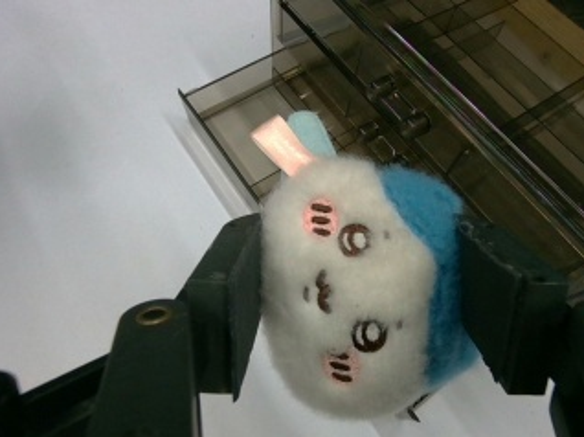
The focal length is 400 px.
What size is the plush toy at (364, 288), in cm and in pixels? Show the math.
True span ≈ 5.3 cm
Edge pixels: (353, 157), (376, 415)
Span in pixels = √((376 - 353)² + (415 - 157)²) = 259 px
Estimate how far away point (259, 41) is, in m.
0.31
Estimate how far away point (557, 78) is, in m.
0.24
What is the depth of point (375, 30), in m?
0.18
